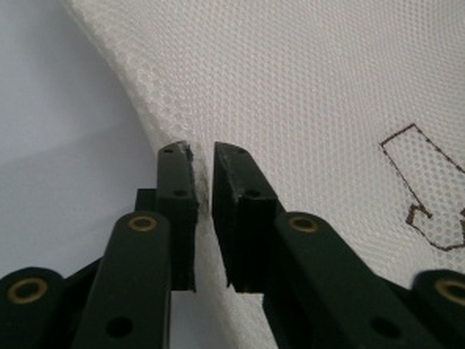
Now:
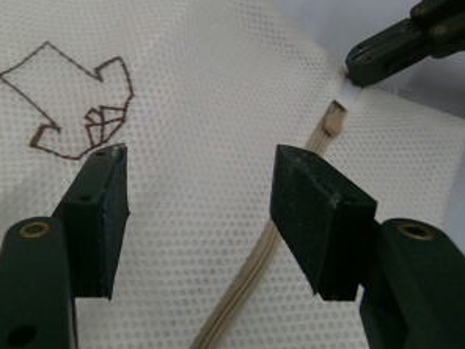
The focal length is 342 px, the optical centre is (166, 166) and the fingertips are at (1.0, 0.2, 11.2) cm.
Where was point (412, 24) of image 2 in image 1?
out of view
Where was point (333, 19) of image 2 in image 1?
out of view
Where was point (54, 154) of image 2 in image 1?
[425, 238]
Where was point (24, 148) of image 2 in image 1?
[400, 222]
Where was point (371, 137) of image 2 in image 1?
out of view
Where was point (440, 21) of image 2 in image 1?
out of view
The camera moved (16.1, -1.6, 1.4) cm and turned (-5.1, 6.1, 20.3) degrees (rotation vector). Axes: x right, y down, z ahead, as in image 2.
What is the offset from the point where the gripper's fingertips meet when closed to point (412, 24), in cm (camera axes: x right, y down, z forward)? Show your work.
Same point in image 1: out of view, so can't triangulate
Depth by eye ≈ 20.5 cm
Right of the camera ≈ 14.9 cm
Down from the camera ≈ -8.6 cm
Offset = (right, down, depth) - fingertips = (14.9, -8.6, 20.5) - (1.0, 0.2, 11.2) = (13.9, -8.8, 9.3) cm
Between the fingers? no
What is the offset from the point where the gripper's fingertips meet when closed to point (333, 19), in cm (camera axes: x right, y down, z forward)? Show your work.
Same point in image 1: out of view, so can't triangulate
Depth by eye ≈ 25.8 cm
Right of the camera ≈ 12.7 cm
Down from the camera ≈ -11.2 cm
Offset = (right, down, depth) - fingertips = (12.7, -11.2, 25.8) - (1.0, 0.2, 11.2) = (11.7, -11.4, 14.6) cm
Between the fingers? no
